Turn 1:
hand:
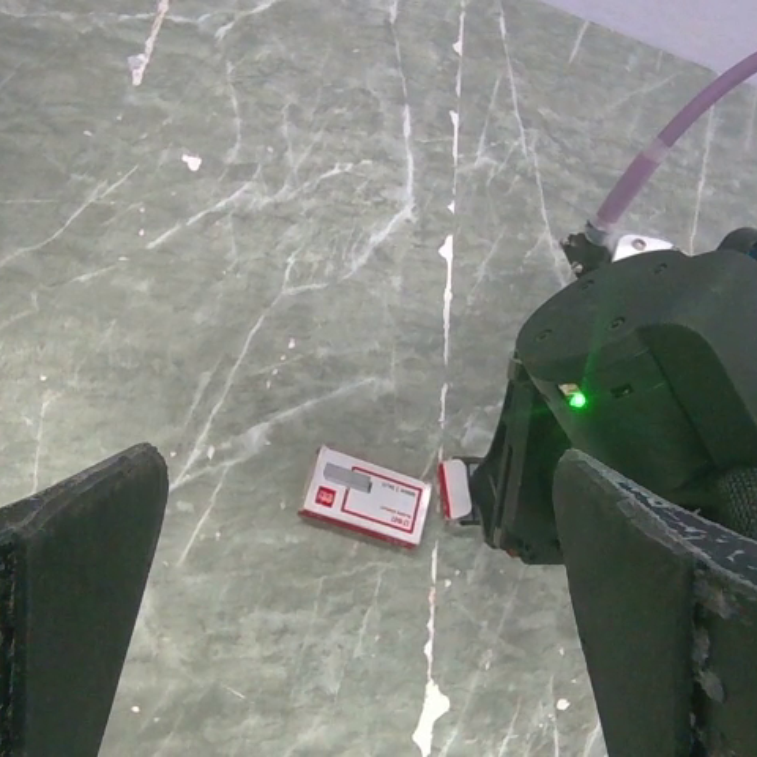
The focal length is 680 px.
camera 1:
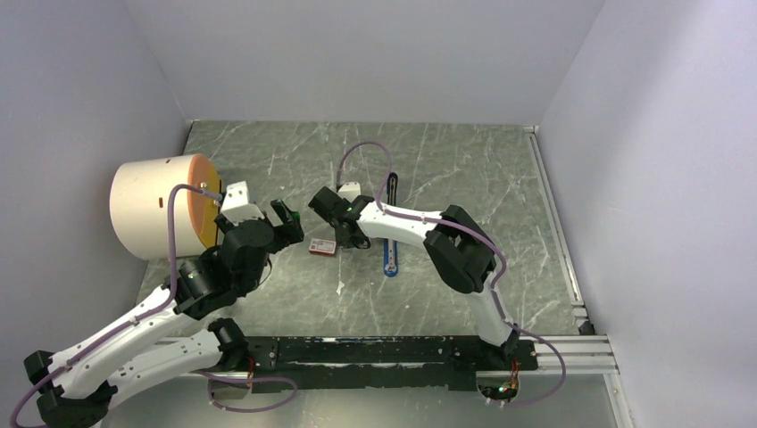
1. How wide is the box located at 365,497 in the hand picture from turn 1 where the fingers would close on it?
About 3.7 cm across.
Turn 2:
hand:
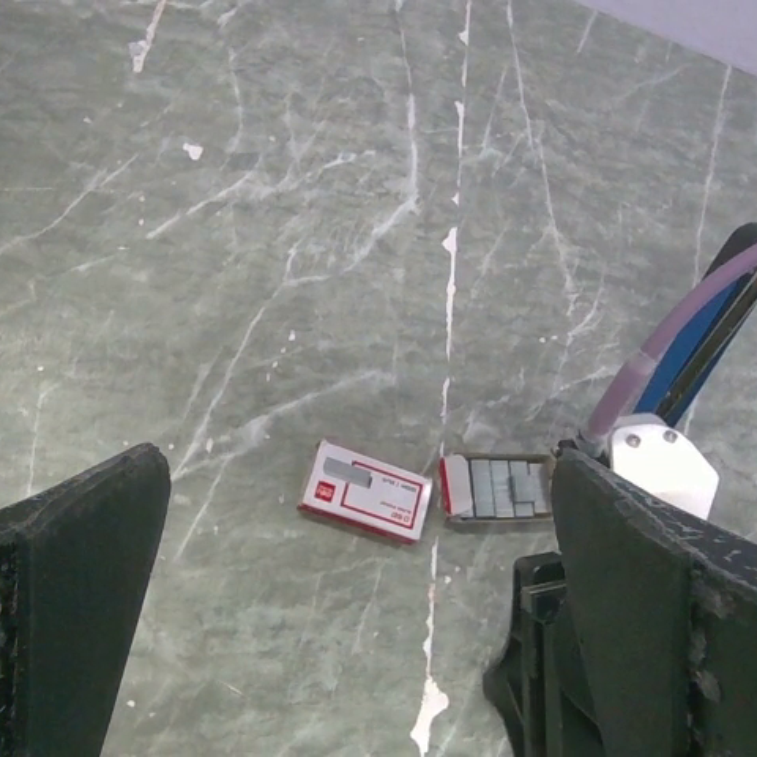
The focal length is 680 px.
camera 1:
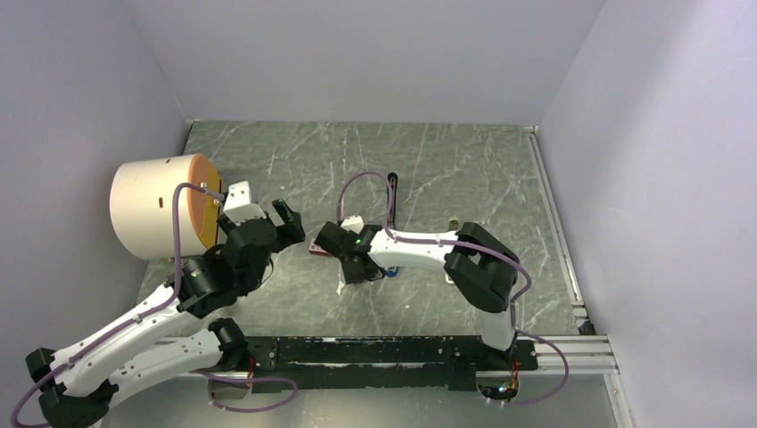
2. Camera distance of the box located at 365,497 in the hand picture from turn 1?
I'd say 37.9 cm.
